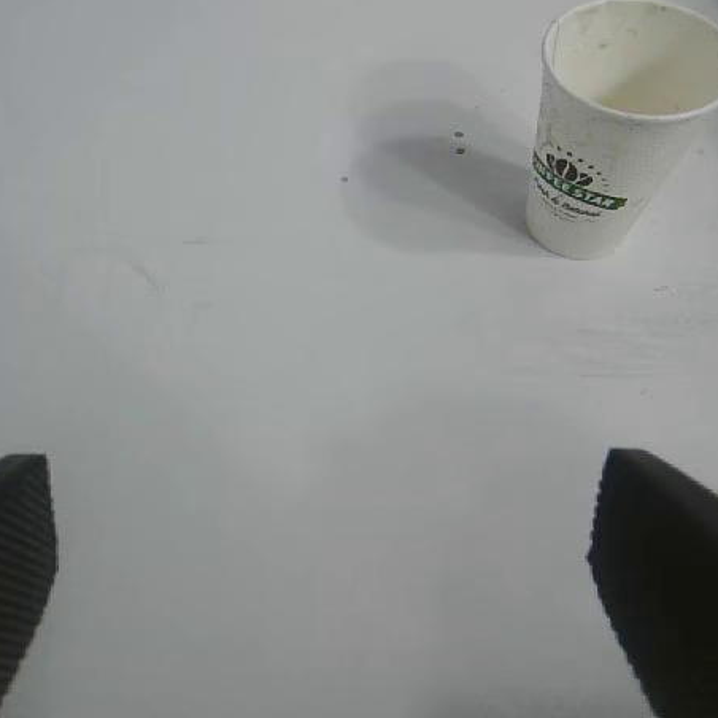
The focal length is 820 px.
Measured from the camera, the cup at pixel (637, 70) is 41 centimeters away.
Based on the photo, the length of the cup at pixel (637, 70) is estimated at 12 centimeters.
